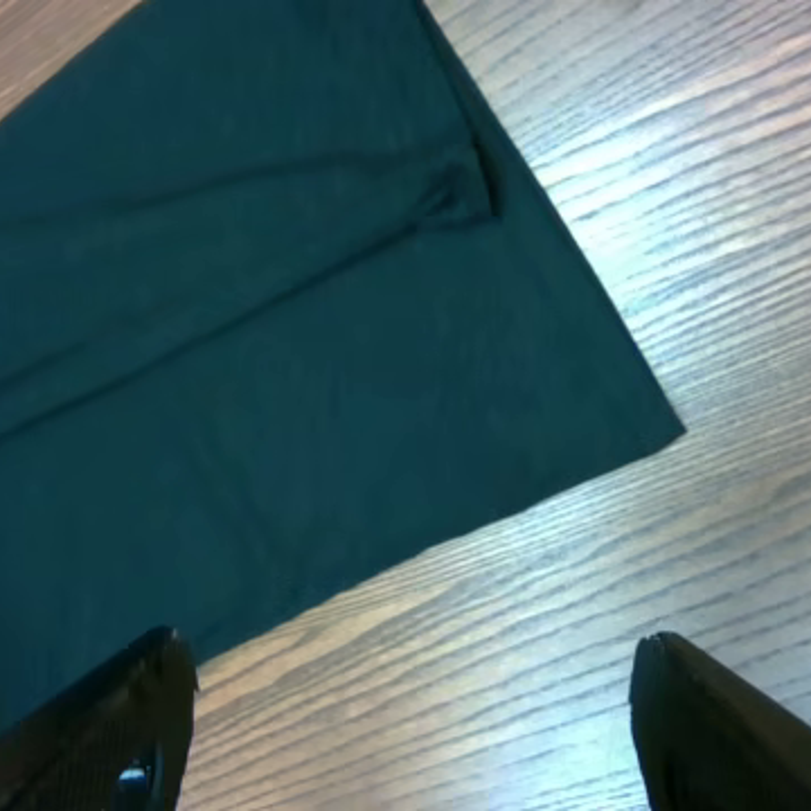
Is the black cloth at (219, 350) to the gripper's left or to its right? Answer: left
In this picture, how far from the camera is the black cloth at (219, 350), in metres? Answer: 0.373 m
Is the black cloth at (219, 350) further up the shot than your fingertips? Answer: yes
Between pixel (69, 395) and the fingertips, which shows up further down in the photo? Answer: the fingertips
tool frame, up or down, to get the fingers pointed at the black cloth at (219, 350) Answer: down
